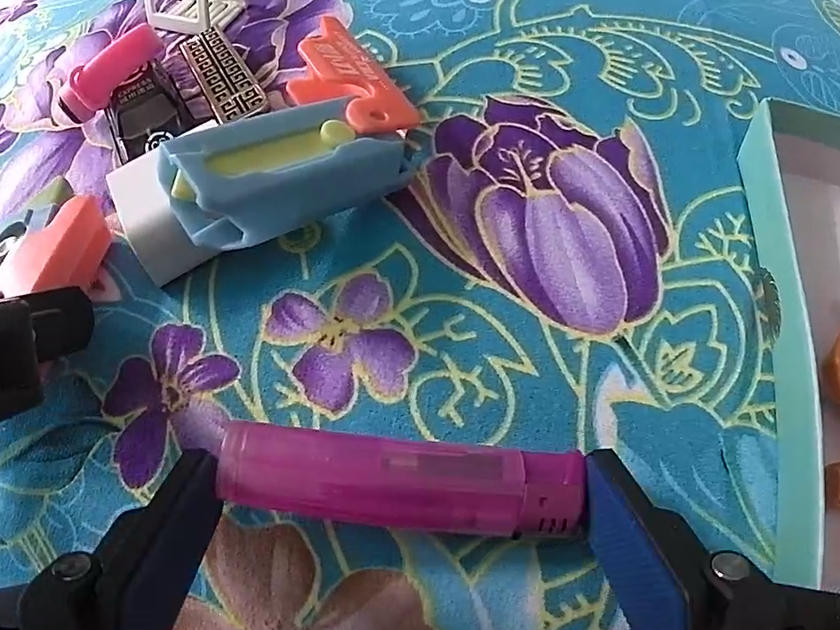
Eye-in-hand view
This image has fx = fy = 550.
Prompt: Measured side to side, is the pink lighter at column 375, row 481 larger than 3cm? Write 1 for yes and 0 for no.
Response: 0

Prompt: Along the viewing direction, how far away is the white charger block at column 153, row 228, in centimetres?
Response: Around 14.7cm.

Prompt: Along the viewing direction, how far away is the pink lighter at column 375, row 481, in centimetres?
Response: 10.9cm or so.

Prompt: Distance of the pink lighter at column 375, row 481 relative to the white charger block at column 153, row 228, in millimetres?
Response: The distance is about 97mm.

